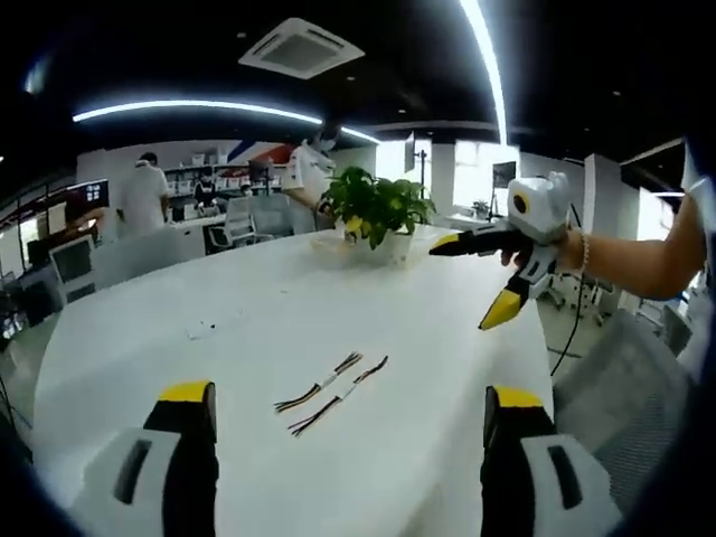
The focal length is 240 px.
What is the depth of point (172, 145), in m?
3.450
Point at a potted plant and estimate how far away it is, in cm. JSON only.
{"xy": [382, 212], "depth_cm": 71.3}
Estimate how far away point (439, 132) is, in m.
4.664
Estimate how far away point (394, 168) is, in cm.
554.2
